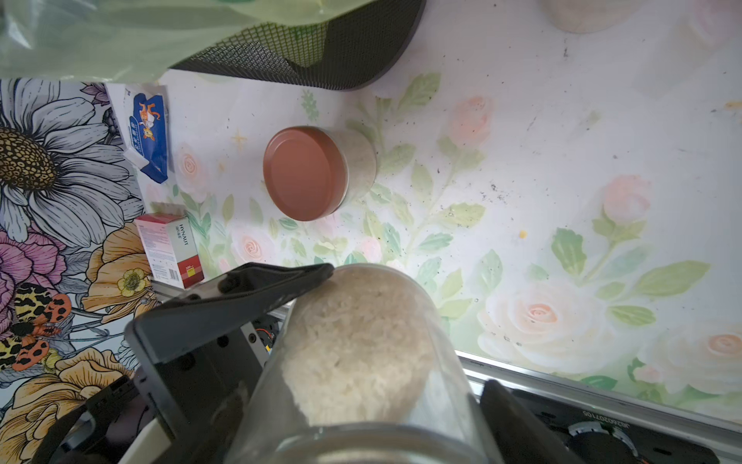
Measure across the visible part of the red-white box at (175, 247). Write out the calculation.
Actual span: about 10.4 cm
Edges: (146, 257), (194, 241)
Span in the image = sqrt((194 - 146)^2 + (257 - 241)^2) = 51 px
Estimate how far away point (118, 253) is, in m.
0.569
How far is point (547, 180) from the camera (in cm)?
26.6
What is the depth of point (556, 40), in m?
0.229
